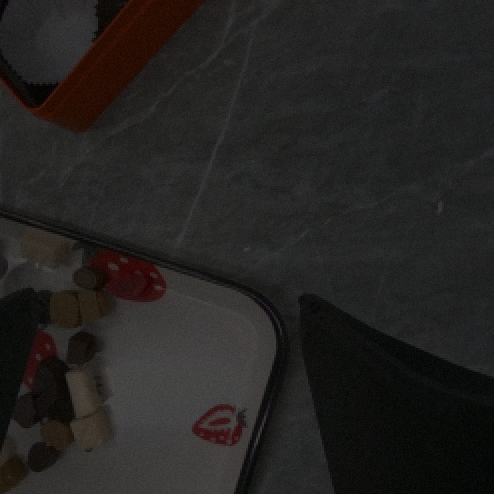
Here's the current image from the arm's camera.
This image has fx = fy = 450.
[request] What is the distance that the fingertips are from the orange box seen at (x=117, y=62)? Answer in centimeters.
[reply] 22.5
